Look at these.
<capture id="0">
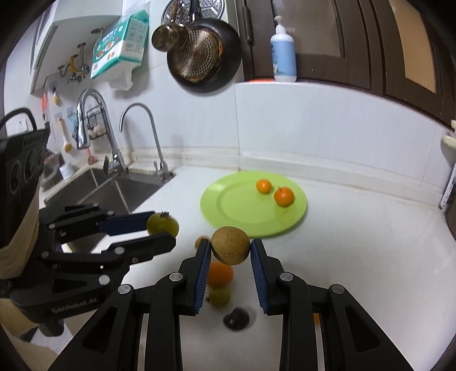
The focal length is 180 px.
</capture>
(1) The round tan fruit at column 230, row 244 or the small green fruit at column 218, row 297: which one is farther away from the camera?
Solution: Farther: the small green fruit
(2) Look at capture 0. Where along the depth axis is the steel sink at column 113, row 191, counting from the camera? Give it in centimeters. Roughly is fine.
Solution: I'd say 52 cm.
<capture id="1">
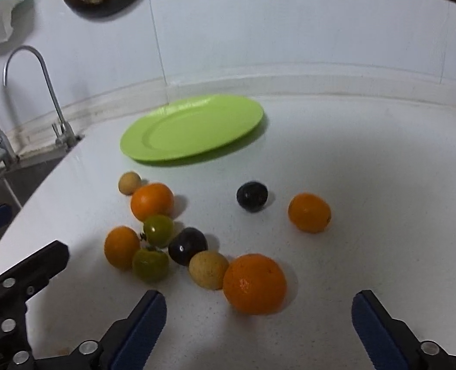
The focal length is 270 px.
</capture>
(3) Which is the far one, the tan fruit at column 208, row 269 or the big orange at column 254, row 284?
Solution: The tan fruit lies farther out.
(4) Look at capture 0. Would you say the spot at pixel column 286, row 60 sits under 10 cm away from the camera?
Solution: no
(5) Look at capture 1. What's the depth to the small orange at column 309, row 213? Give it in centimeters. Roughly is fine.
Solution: Approximately 20 cm.
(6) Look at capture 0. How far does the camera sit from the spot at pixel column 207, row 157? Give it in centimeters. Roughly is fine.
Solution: 53 cm, roughly.
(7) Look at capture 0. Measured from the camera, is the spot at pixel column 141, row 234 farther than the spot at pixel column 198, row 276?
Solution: yes
